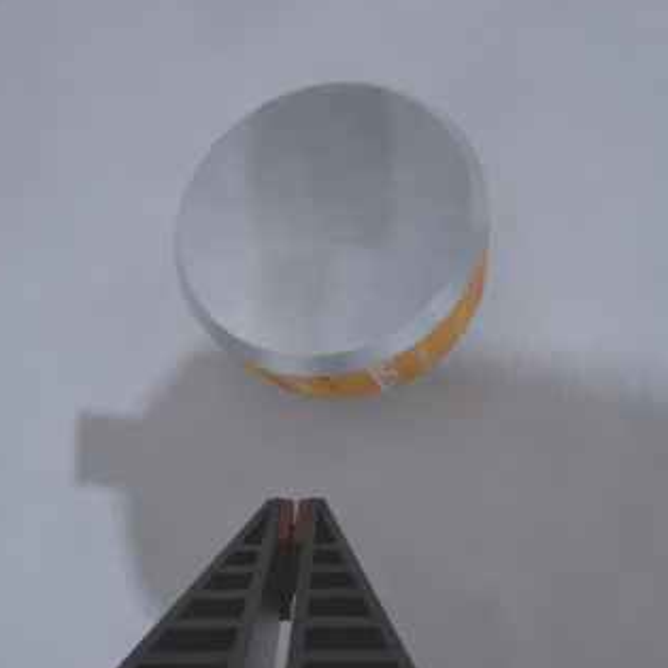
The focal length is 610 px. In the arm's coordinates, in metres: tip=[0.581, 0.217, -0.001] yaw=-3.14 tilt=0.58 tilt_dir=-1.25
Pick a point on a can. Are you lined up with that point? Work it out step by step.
Can: at (337, 239)
Where the gripper would land: (344, 536)
Gap right in the image ≈ 0.007 m
Gap up in the image ≈ 0.072 m
Image right, in the arm's axes = (cos(yaw), sin(yaw)) = (cos(-3.14), sin(-3.14)) = (-1.000, -0.002)
Image up, in the arm's axes = (-sin(yaw), cos(yaw)) = (0.002, -1.000)
Move = gap right · image right + gap up · image up = 0.007 · (-1.000, -0.002) + 0.072 · (0.002, -1.000) = (-0.007, -0.072) m
Target = tip + move = (0.581, 0.217) + (-0.007, -0.072) = (0.574, 0.145) m
Distance to move = √((-0.007)² + (-0.072)²) = 0.072 m
Lined up (within 0.02 m)? 0.072 ≥ 0.02, so no
